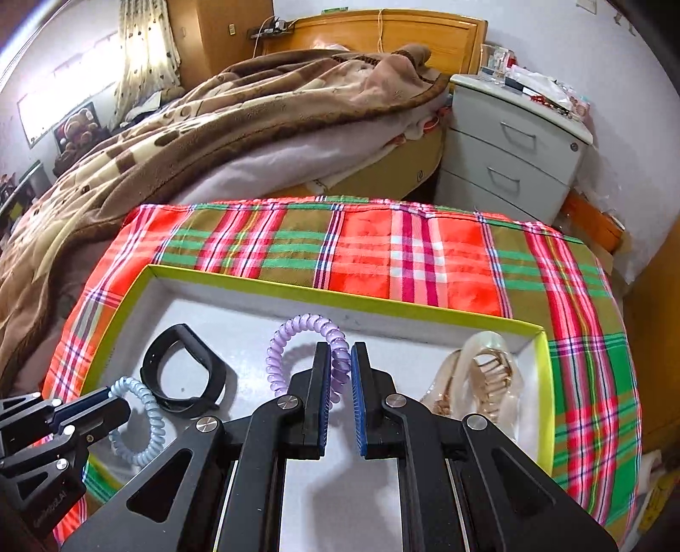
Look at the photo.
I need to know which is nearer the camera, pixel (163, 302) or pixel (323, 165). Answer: Pixel (163, 302).
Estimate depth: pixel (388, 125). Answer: 473 mm.
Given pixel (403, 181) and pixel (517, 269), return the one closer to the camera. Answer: Pixel (517, 269).
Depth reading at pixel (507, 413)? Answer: 92 mm.
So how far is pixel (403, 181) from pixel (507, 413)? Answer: 653 mm.
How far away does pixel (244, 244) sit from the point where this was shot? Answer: 206 mm.
